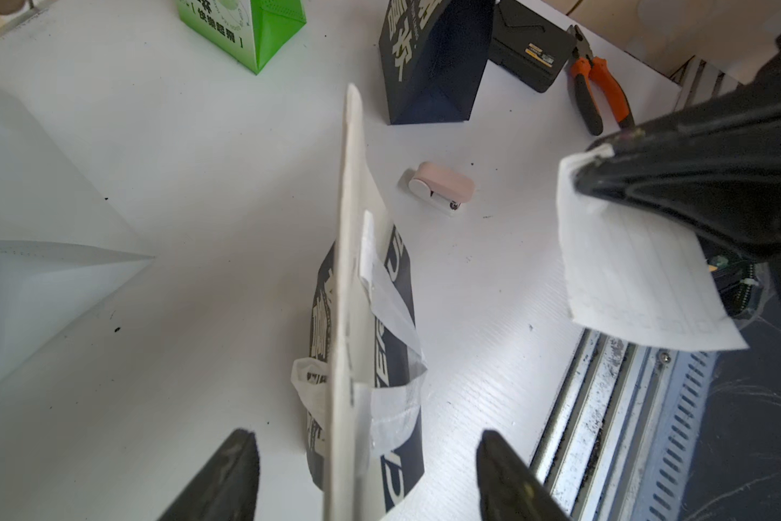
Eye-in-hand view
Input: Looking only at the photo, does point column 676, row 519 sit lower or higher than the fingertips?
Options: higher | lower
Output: lower
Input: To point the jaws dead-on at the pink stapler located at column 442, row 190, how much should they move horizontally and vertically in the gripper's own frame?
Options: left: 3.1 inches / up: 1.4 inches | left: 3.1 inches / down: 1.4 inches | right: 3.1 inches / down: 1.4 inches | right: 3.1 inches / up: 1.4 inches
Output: right: 3.1 inches / down: 1.4 inches
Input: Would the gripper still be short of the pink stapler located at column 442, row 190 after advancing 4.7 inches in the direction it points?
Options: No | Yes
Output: Yes
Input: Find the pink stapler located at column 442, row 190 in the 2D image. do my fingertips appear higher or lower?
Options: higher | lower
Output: lower
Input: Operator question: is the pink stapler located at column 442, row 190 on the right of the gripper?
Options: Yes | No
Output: Yes
